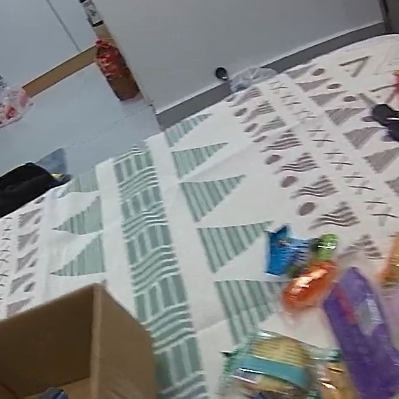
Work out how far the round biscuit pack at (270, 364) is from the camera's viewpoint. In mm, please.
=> 310 millimeters
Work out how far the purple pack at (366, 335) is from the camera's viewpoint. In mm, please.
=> 286 millimeters
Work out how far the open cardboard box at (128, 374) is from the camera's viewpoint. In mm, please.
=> 293 millimeters
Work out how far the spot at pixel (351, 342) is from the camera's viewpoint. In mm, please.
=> 295 millimeters
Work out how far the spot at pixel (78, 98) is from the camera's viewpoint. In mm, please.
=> 2336 millimeters
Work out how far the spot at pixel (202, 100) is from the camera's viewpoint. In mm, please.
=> 1651 millimeters
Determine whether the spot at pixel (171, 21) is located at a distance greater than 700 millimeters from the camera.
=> yes
